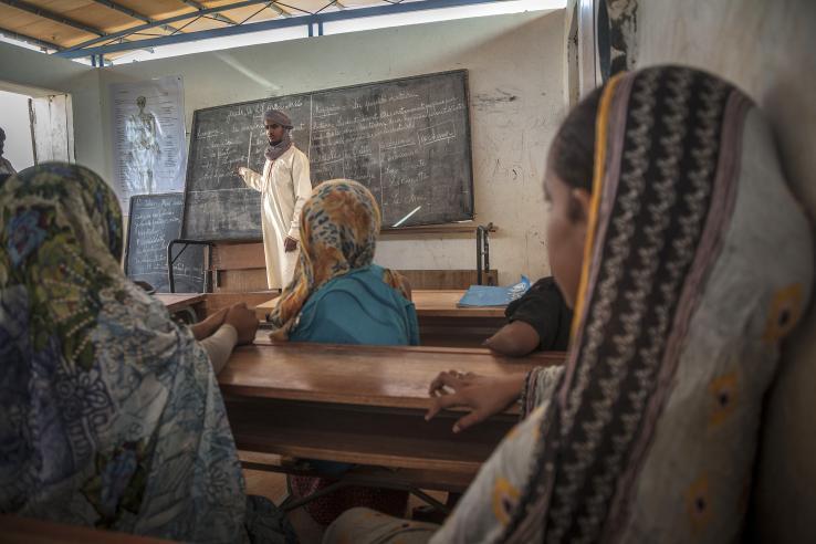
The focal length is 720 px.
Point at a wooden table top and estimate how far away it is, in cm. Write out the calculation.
Position in the image: (357, 373)
Endpoints: (221, 376), (563, 359)
Size in pixels = √((563 - 221)² + (376 - 359)²) = 342 px
Physical size ≈ 90.0 cm
Depth = focal length · physical size / size in pixels = 720 · 90.0 / 342 = 189.5 cm
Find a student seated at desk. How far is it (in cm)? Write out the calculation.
Position in the image: (344, 310)
Endpoints: (341, 180), (347, 505)
Size in pixels = √((347 - 341)² + (505 - 180)²) = 325 px
Physical size ≈ 108.7 cm
Depth = focal length · physical size / size in pixels = 720 · 108.7 / 325 = 240.8 cm
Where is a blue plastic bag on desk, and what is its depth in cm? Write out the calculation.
Position in the image: (493, 294)
Endpoints: (457, 304), (529, 288)
Size in pixels = √((529 - 457)² + (304 - 288)²) = 74 px
Physical size ≈ 31.9 cm
Depth = focal length · physical size / size in pixels = 720 · 31.9 / 74 = 310.4 cm
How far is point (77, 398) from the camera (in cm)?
160.6
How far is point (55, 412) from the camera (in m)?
1.605
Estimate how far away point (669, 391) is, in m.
1.144
